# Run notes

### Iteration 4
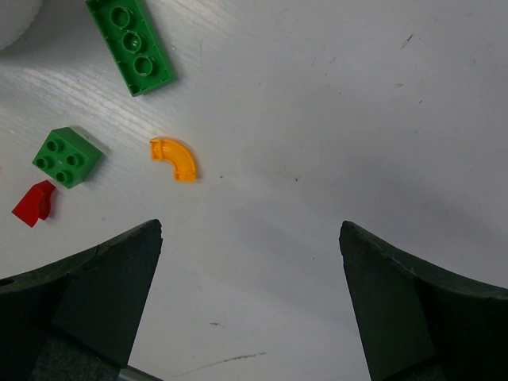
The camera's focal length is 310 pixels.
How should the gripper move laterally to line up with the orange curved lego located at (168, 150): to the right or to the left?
left
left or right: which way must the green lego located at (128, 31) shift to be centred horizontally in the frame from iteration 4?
right
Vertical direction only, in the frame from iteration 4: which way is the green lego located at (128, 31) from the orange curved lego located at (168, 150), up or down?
up

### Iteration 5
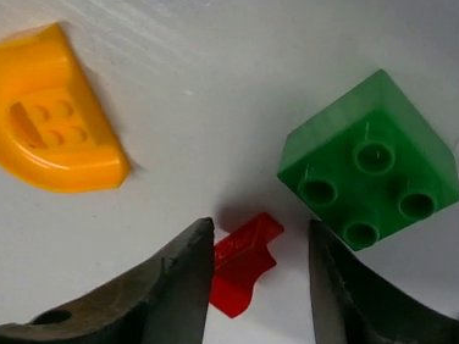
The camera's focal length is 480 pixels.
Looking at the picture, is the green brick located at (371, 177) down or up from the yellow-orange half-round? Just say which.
down
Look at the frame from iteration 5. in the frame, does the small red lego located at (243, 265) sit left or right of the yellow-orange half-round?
right
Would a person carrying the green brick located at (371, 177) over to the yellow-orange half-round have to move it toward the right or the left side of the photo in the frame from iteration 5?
left
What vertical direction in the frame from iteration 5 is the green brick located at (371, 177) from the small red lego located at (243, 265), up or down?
up
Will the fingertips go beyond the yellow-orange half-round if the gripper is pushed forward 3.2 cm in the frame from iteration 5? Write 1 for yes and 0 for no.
1
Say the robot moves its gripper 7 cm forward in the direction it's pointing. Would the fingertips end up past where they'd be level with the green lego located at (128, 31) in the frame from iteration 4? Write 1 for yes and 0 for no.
0
